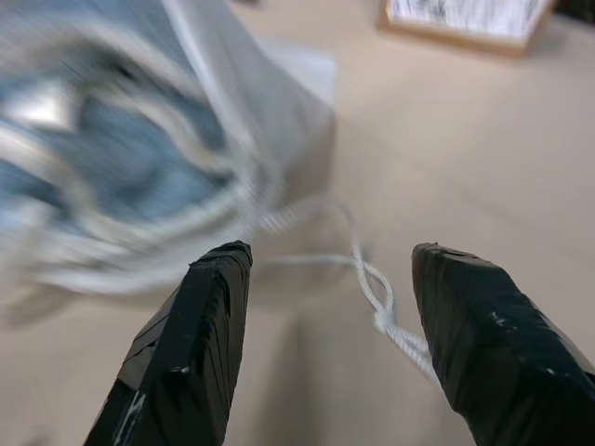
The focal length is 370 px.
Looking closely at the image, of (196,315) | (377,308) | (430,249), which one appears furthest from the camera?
(377,308)

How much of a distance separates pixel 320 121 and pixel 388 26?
0.178m

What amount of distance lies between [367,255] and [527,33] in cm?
29.0

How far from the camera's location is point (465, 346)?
68 mm

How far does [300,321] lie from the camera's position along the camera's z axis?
5.21 inches

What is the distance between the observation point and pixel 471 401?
0.067 m

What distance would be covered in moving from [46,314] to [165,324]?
0.087m

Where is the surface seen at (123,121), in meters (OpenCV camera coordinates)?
(-0.054, -0.032, 0.115)

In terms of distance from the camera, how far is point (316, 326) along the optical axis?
13.2 cm

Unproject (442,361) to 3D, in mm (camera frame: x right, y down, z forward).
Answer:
(32, 30, 78)

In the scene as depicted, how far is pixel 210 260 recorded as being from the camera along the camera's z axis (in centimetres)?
8.1

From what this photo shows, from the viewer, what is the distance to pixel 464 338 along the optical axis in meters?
0.068

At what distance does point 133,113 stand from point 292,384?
3.93 inches

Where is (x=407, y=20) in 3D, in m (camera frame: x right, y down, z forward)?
(0.103, -0.182, 0.327)

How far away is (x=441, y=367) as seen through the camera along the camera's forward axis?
0.262 ft

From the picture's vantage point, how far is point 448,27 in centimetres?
32.1

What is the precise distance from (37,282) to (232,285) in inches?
3.62

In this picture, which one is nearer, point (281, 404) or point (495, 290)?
point (495, 290)

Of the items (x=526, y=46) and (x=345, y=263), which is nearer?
(x=345, y=263)

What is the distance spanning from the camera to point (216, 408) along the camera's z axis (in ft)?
0.217

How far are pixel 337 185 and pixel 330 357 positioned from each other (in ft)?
0.293

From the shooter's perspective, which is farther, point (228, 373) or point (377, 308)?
point (377, 308)

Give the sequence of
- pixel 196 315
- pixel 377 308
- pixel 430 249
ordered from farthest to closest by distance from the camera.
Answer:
1. pixel 377 308
2. pixel 430 249
3. pixel 196 315
